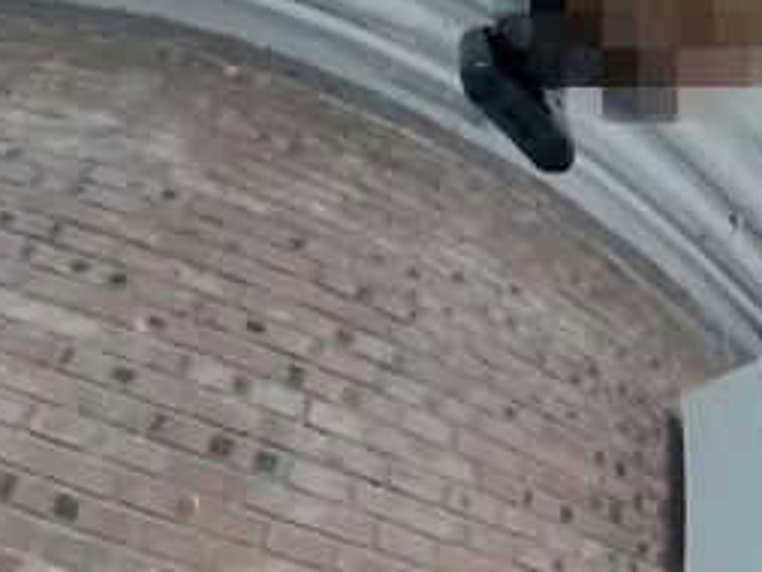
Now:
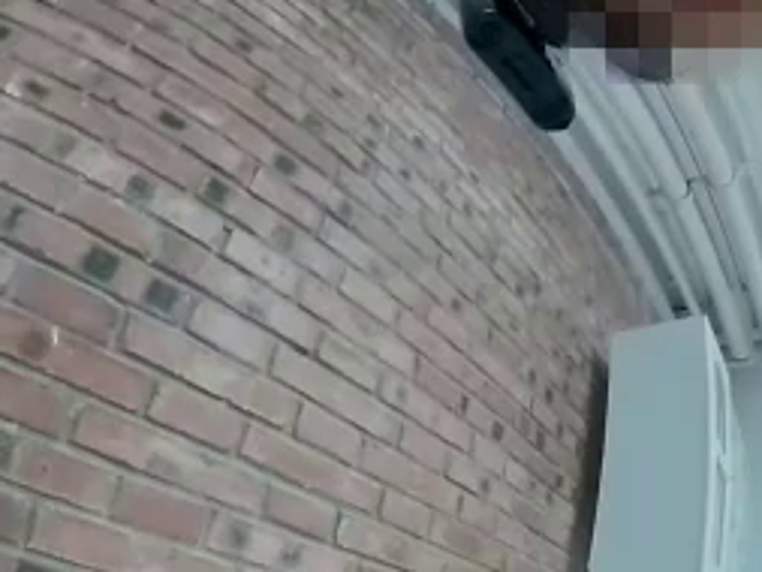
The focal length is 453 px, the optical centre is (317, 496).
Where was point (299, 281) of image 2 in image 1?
[367, 428]
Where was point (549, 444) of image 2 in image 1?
[627, 514]
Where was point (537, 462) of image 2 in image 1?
[615, 534]
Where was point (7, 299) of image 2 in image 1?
[162, 480]
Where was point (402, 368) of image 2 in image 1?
[463, 479]
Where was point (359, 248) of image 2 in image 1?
[414, 388]
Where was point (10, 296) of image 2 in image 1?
[164, 477]
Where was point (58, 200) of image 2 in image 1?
[186, 405]
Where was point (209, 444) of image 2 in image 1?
[309, 563]
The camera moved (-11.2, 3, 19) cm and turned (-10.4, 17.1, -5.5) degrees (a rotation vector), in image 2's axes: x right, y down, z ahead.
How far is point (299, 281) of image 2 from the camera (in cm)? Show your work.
Same point in image 1: (367, 428)
Lens distortion: too large to triangulate
Depth by eye ≈ 62.7 cm
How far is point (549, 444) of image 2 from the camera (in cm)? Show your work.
Same point in image 1: (627, 514)
Lens distortion: too large to triangulate
Depth by eye ≈ 104.1 cm
